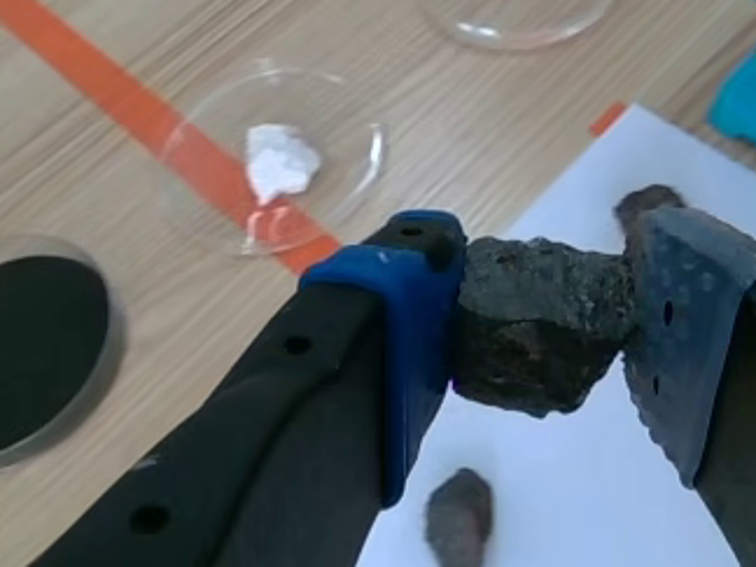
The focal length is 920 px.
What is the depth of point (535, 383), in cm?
14.4
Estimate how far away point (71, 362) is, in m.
0.316
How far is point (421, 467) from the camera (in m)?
0.286
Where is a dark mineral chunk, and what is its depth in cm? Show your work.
Pixel: (458, 514)
Edges: (425, 522), (491, 522)
Apparent size = 491 − 425 = 66 px
Physical size ≈ 1.9 cm
Distance from the camera = focal length × physical size ÷ apparent size = 920 × 1.9 ÷ 66 = 26.5 cm
